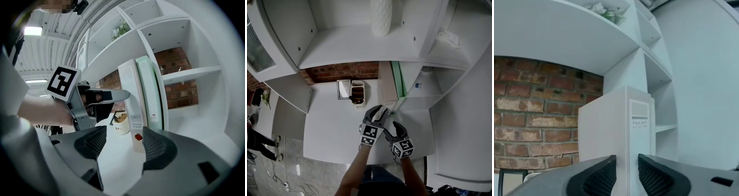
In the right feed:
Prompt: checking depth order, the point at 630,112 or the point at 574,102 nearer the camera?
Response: the point at 630,112

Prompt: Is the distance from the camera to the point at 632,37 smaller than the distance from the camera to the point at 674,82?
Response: yes

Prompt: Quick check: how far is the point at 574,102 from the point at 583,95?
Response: 0.060 m

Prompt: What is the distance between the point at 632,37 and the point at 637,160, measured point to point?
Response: 0.293 m

